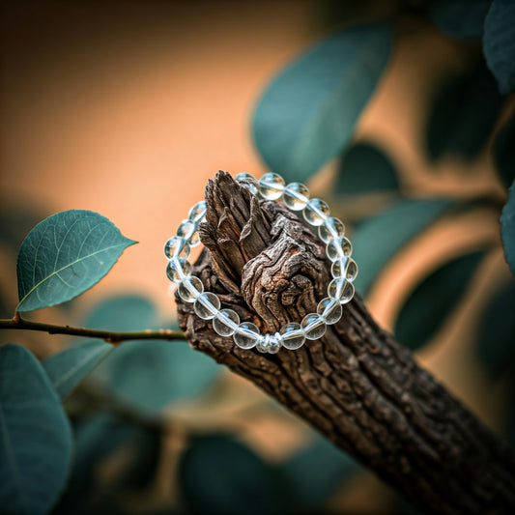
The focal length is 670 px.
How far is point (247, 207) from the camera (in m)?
0.23
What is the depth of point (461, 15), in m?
0.33
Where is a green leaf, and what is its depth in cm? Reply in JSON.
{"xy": [320, 101], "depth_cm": 33.5}
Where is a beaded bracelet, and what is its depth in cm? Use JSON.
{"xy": [230, 316], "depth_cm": 22.9}
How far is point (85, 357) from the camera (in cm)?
26.4
